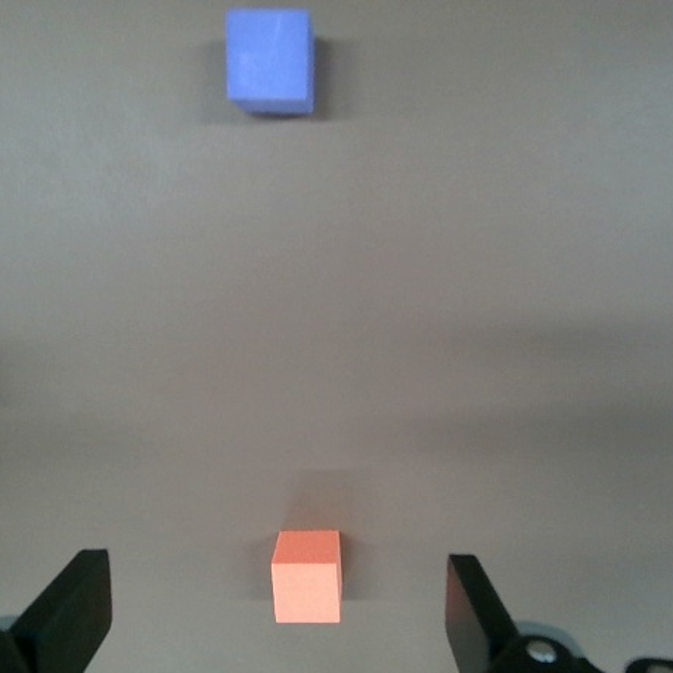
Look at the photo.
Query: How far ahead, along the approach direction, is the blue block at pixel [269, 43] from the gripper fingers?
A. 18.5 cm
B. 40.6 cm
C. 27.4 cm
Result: C.
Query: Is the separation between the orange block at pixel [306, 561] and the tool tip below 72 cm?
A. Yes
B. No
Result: A.
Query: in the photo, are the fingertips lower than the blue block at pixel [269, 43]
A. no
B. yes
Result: B.
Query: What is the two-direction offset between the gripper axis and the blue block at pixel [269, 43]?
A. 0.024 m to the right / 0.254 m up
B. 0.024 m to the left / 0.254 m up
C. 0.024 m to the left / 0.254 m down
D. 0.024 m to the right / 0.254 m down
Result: B.
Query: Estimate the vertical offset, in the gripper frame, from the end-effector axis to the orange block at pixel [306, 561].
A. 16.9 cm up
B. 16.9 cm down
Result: B.
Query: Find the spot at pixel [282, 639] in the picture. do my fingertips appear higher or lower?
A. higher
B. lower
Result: A.
